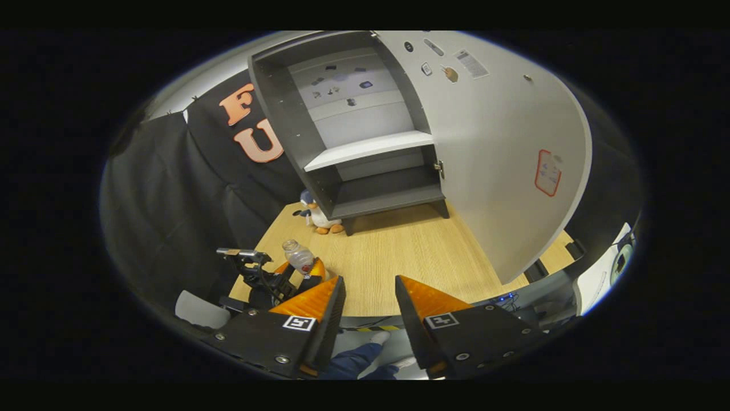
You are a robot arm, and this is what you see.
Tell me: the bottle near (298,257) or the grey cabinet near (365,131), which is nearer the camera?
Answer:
the bottle
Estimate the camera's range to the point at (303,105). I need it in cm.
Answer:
61.6 cm
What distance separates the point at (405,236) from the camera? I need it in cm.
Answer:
61.5 cm
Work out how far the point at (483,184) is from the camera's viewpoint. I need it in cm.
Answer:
27.9 cm
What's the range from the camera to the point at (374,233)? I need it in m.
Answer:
0.673 m
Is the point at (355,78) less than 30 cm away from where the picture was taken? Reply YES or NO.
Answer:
NO
